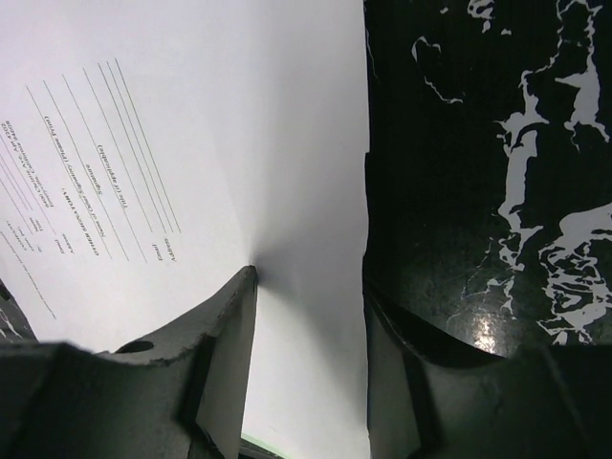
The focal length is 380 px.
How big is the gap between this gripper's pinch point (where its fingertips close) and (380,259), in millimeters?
32

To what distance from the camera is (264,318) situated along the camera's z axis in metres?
0.186

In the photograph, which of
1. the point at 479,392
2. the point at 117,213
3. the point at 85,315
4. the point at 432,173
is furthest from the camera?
the point at 85,315

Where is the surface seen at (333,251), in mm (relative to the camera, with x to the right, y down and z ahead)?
(10, 8, 154)

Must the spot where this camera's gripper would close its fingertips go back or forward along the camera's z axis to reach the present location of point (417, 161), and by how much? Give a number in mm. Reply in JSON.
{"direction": "back", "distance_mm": 22}

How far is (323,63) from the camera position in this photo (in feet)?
0.396

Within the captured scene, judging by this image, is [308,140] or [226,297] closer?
[226,297]

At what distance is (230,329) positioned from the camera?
0.310 feet

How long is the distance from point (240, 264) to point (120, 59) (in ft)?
0.315

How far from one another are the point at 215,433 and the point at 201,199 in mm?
104

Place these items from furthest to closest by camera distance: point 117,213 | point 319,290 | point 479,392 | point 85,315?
point 85,315
point 117,213
point 319,290
point 479,392

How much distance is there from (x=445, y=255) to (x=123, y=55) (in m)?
0.145

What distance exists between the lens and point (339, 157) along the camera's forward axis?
13.4 centimetres

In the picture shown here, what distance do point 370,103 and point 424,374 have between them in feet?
0.296

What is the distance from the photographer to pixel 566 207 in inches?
4.56

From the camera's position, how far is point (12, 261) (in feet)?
0.838

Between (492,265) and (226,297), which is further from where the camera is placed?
(492,265)

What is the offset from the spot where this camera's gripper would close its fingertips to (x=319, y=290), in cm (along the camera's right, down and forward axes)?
(0.6, 0.6, 1.6)

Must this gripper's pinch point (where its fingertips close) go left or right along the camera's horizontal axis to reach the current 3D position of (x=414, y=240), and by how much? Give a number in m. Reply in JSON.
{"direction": "right", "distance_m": 0.042}

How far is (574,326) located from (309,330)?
0.107 meters

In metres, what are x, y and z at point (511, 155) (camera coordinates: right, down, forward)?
(0.062, -0.024, 0.115)

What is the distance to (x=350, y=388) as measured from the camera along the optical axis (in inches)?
7.20

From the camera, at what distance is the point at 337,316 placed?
16.8 centimetres

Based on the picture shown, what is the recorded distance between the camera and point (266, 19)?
0.393 feet

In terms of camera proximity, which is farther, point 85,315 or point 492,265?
point 85,315

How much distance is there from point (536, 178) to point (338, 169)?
6.4cm

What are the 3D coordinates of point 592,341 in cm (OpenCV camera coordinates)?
(10.3, 3.9, 13.5)
